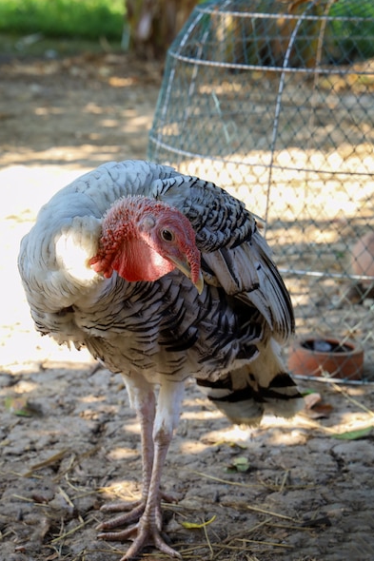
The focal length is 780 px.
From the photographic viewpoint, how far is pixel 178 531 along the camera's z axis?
3.76m

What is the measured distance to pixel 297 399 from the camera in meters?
4.10

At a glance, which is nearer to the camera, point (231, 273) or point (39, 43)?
point (231, 273)

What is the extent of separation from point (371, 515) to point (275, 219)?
4119 millimetres

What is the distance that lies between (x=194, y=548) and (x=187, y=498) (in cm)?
39

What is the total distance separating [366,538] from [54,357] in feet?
8.24

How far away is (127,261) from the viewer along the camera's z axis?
9.35 ft

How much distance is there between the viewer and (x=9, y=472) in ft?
13.5

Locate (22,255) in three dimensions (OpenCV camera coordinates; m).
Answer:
(-0.66, -0.10, 3.13)

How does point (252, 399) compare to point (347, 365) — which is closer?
point (252, 399)

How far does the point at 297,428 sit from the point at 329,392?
0.48 metres

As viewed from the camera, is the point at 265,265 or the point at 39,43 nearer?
the point at 265,265

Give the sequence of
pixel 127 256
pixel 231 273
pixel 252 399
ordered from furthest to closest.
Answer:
pixel 252 399 → pixel 231 273 → pixel 127 256

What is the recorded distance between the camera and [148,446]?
12.7 feet

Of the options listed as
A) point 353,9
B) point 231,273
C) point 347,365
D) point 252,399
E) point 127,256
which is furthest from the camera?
point 353,9

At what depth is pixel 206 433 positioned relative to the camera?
180 inches

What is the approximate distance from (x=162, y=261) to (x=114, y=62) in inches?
569

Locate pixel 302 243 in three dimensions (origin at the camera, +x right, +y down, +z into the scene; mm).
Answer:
(969, -308, 6572)

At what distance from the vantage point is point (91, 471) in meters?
4.16

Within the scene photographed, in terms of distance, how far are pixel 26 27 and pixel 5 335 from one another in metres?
15.9

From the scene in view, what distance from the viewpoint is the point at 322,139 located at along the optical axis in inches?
412

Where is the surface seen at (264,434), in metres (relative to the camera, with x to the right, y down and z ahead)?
(0.45, 0.90, 4.56)

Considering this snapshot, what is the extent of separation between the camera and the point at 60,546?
357 centimetres
